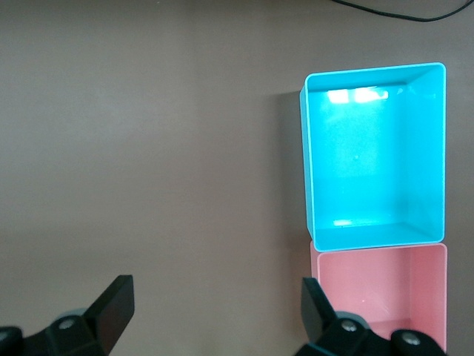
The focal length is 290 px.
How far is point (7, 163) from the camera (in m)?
0.617
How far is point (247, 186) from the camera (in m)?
0.614
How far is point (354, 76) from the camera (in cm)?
51.3
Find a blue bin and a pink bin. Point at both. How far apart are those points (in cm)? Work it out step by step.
Blue bin: pixel (374, 126), depth ≈ 59.6 cm
Pink bin: pixel (392, 285), depth ≈ 63.2 cm
Gap in the image plane ≈ 35.2 cm
Depth gap = 63.2 - 59.6 = 3.6 cm
Total distance = sqrt(gap in the image plane^2 + depth gap^2) = sqrt(35.2^2 + 3.6^2) = 35.4 cm
